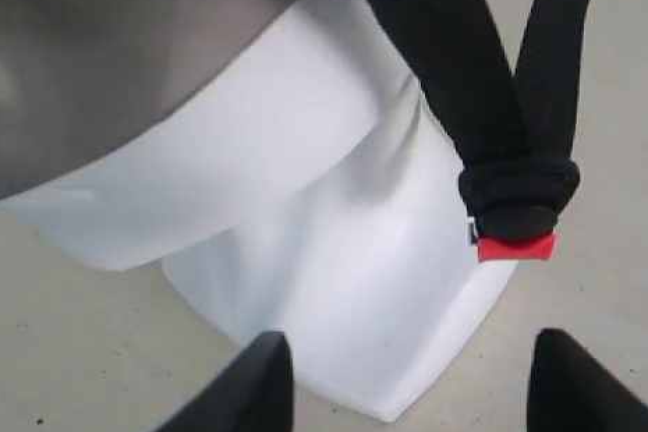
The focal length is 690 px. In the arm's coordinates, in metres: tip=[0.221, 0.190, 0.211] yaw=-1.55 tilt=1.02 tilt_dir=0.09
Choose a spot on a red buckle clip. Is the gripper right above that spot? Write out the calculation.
Red buckle clip: pixel (516, 247)
Spot straight below the gripper: below the image
Error right in the image ≈ 0.024 m
Error up in the image ≈ 0.062 m
Image right, in the arm's axes = (cos(yaw), sin(yaw)) = (cos(-1.55), sin(-1.55)) = (0.021, -1.000)
Image up, in the arm's axes = (-sin(yaw), cos(yaw)) = (1.000, 0.021)
Move = error right * image right + error up * image up = 0.024 * (0.021, -1.000) + 0.062 * (1.000, 0.021) = (0.063, -0.023) m
New position = tip + move = (0.221, 0.190) + (0.063, -0.023) = (0.284, 0.167) m
Length of the move = sqrt(0.063^2 + (-0.023)^2) = 0.067 m
Lined up (within 0.02 m)? 0.067 >= 0.02, so no
